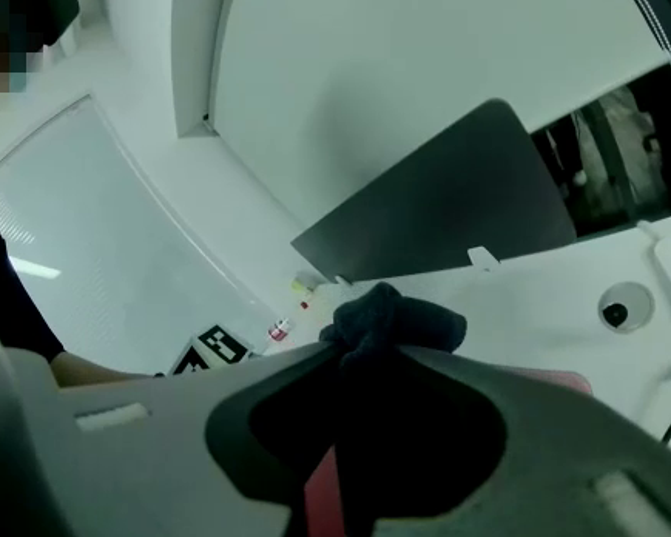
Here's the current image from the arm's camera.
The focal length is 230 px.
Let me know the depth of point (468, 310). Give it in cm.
approximately 37.4 centimetres
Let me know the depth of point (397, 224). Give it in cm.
approximately 44.1 centimetres
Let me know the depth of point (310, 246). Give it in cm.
approximately 76.2 centimetres
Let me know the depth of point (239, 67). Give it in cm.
approximately 51.2 centimetres
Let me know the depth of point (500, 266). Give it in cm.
approximately 36.8 centimetres
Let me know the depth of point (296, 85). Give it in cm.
approximately 45.5 centimetres
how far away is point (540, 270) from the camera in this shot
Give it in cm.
approximately 29.3 centimetres
